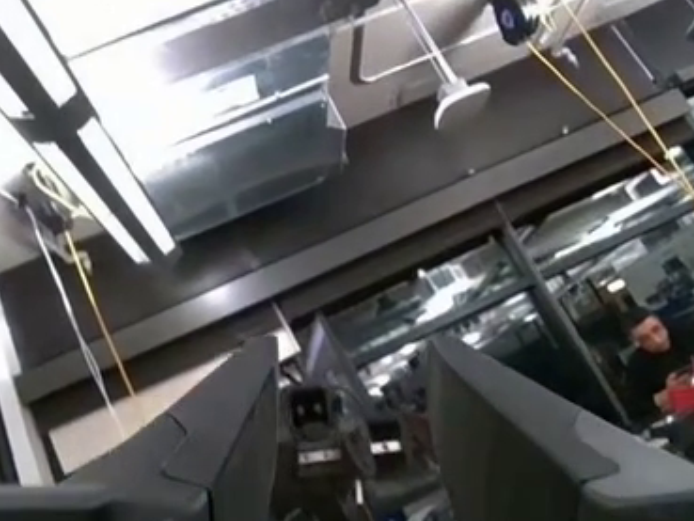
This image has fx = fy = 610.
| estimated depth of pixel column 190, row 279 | 13 feet |
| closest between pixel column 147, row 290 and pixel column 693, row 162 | pixel column 147, row 290 |
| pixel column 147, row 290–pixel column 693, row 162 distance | 13 feet |
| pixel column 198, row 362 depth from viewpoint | 13 feet |
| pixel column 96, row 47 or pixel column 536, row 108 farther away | pixel column 536, row 108 |
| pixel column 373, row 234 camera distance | 13 feet |
